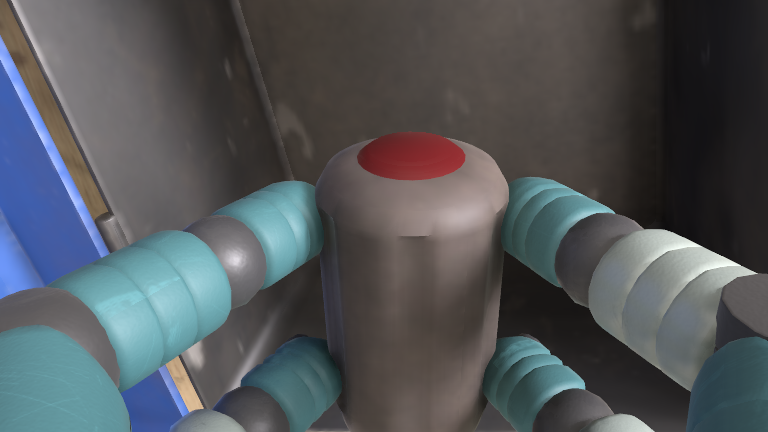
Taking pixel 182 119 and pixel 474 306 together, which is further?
pixel 182 119

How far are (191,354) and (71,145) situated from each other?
178 millimetres

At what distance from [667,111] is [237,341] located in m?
0.22

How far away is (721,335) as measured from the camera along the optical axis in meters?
0.07

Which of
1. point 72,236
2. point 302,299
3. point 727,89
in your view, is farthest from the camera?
point 302,299

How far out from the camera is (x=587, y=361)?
0.24 meters

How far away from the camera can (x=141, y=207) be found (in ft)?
0.72

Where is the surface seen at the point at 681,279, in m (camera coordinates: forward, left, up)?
(0.080, -0.039, -0.008)

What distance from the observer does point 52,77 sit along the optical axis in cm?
18.6

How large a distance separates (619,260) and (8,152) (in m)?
0.20

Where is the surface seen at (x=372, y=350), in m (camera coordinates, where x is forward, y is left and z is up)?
(0.113, 0.002, -0.025)

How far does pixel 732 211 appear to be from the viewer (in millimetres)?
197

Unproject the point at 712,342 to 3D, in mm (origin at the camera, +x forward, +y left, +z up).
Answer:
(75, -40, -16)

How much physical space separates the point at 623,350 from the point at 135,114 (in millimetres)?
208

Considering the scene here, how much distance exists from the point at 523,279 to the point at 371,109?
4.36 inches

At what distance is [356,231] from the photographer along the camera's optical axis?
10.1cm

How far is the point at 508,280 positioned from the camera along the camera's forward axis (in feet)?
0.97

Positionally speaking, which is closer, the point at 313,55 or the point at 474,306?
the point at 474,306

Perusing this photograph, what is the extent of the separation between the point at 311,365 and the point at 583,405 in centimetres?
5.3

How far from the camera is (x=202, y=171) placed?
256mm

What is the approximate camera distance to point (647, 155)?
0.28 meters

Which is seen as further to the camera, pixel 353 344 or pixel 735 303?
pixel 353 344

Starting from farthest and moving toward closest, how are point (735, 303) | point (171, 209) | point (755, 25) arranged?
point (171, 209), point (755, 25), point (735, 303)
